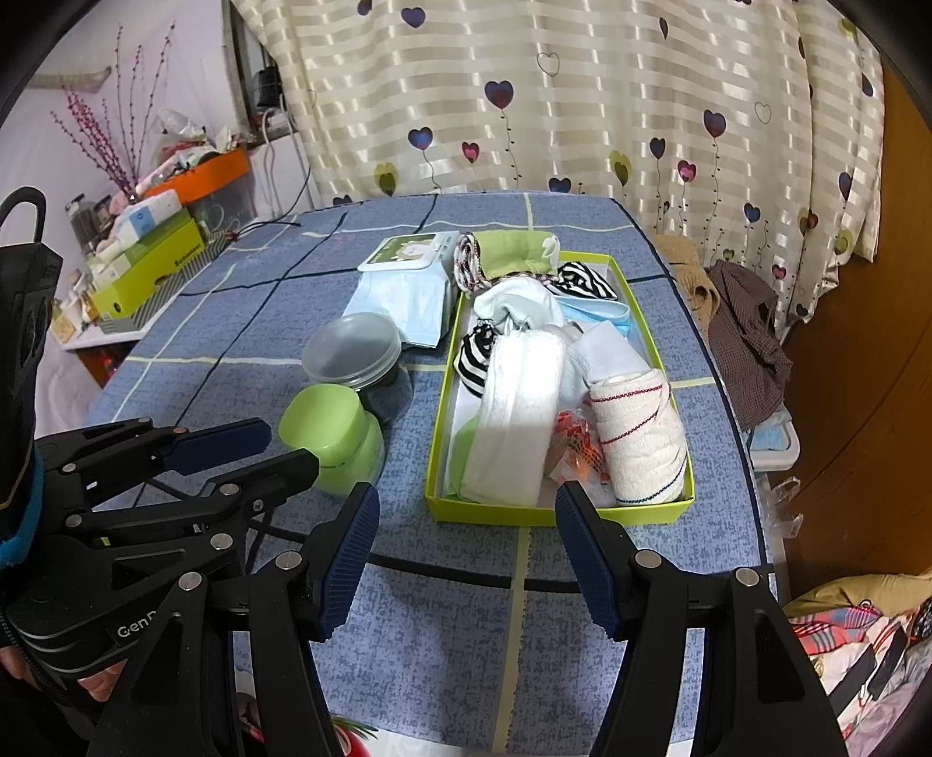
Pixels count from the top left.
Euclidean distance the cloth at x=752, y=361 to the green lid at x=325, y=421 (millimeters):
769
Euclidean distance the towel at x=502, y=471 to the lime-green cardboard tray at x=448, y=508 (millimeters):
37
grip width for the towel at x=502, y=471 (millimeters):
43
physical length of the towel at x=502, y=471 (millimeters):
101
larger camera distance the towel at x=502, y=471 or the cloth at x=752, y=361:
cloth
